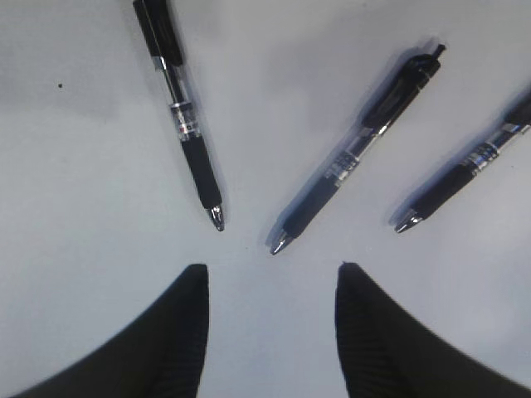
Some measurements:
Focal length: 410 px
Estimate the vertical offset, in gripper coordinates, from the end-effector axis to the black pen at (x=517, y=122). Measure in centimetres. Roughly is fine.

up by 2 centimetres

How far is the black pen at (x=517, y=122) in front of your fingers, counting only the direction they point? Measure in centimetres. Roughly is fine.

approx. 13 centimetres

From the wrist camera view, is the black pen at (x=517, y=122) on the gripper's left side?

no

